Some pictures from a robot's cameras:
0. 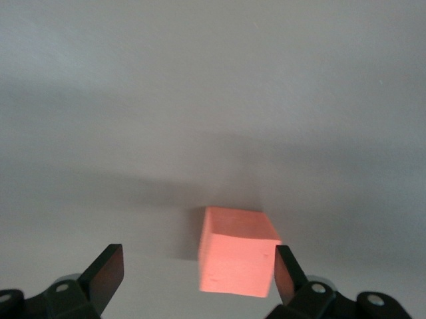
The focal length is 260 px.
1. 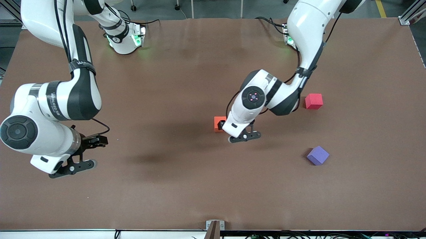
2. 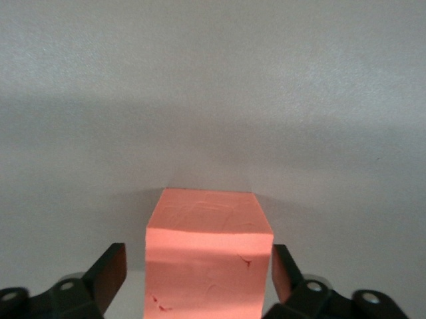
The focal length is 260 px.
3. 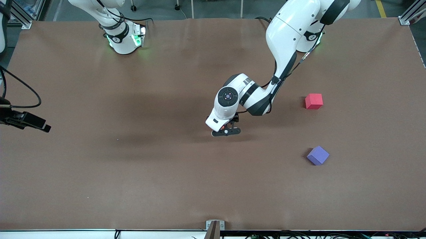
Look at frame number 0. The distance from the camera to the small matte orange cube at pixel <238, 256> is 221mm.
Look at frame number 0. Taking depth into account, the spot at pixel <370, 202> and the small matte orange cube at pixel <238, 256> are 168mm apart.
